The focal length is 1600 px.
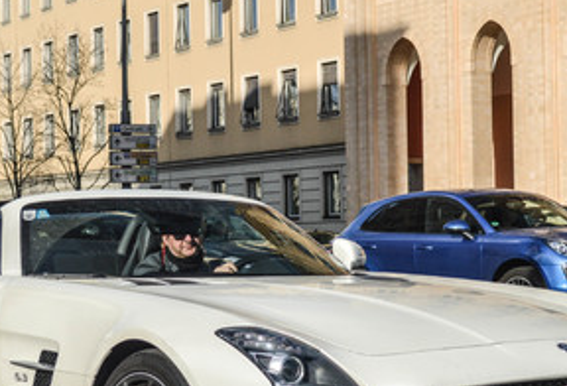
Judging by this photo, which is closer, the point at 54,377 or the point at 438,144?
the point at 54,377

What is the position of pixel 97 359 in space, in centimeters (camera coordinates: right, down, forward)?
(-64, 58, 555)

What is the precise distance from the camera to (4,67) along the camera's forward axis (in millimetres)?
73411

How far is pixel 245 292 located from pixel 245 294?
55 mm

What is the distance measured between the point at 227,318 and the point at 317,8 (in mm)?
48177

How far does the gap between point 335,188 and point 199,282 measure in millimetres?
46494

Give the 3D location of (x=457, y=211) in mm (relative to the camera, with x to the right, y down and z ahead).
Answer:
(1951, 209, 17926)

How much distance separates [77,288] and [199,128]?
54365 millimetres

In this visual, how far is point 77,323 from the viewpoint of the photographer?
5750mm

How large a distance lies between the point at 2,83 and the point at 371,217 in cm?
5721

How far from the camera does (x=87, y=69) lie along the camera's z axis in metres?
65.5

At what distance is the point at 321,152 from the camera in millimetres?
52801

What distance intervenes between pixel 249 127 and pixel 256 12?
13.1 feet

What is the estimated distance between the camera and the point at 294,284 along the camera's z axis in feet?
19.9

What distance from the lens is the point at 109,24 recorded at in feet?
215

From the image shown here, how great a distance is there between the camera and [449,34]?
46.5 m

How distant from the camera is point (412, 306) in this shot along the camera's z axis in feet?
18.2

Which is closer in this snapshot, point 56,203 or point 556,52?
point 56,203

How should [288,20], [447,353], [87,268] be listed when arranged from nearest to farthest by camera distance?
1. [447,353]
2. [87,268]
3. [288,20]

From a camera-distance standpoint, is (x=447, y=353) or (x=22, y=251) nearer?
(x=447, y=353)

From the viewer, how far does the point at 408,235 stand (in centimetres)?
1838

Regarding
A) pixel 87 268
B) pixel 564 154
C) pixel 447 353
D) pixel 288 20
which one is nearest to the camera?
pixel 447 353

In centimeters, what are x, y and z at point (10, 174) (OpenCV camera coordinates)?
(-1226, -83, 7246)
